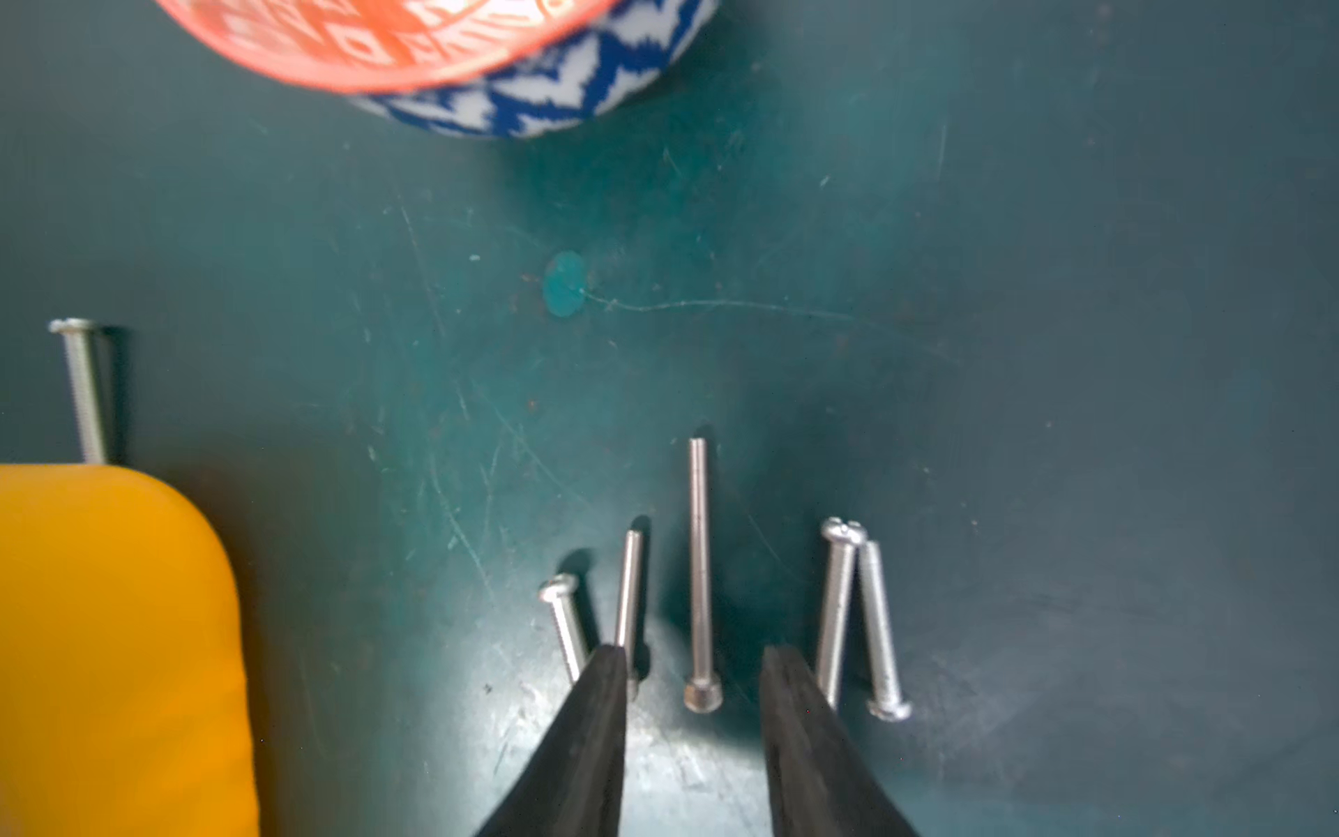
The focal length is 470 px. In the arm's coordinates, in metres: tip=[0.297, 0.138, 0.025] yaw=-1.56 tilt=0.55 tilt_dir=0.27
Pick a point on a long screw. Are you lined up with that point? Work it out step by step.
Long screw: pixel (696, 574)
Where the gripper would land: (692, 649)
Offset right in the image ~ 0.001 m
Offset up in the image ~ 0.016 m
Image right, in the arm's axes = (cos(yaw), sin(yaw)) = (cos(-1.56), sin(-1.56)) = (0.011, -1.000)
Image up, in the arm's axes = (-sin(yaw), cos(yaw)) = (1.000, 0.011)
Move = offset right * image right + offset up * image up = 0.001 * (0.011, -1.000) + 0.016 * (1.000, 0.011) = (0.016, -0.001) m
Target = tip + move = (0.297, 0.138) + (0.016, -0.001) = (0.313, 0.137) m
Distance to move = sqrt(0.016**2 + (-0.001)**2) = 0.016 m
Lined up (within 0.02 m)? 0.016 < 0.02, so yes
